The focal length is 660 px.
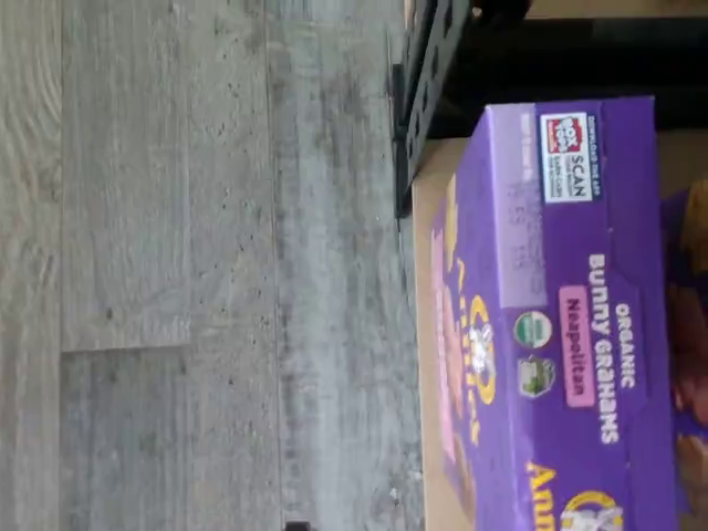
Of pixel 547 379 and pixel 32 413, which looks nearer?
pixel 547 379

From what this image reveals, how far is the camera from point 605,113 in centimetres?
18.6

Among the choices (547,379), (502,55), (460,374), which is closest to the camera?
(547,379)

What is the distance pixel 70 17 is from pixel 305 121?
181 millimetres

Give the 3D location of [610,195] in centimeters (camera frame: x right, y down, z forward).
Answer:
(6.7, -2.2, 18.4)

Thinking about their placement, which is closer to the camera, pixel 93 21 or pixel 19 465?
pixel 19 465

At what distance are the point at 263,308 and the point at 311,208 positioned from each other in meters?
0.076

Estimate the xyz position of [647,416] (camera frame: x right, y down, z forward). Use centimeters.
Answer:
(7.5, 3.7, 17.7)

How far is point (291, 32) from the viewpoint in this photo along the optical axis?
476 millimetres

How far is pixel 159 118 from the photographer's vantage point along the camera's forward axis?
465mm

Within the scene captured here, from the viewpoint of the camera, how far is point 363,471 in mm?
440

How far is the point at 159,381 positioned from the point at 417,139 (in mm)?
237

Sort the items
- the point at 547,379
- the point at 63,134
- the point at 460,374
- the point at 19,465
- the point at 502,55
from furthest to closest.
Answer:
the point at 63,134 > the point at 19,465 > the point at 502,55 > the point at 460,374 > the point at 547,379

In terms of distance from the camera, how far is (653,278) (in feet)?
0.594

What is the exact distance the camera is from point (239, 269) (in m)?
0.454

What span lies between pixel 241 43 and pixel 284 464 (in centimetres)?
29.1

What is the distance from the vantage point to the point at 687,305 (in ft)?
0.913

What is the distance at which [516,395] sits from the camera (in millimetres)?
179

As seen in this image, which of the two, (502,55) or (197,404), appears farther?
(197,404)

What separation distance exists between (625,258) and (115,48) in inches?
16.08

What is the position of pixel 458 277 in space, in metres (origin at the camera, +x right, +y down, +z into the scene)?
(0.035, 0.000, 0.246)

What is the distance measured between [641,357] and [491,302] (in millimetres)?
42

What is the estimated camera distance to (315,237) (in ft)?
1.504
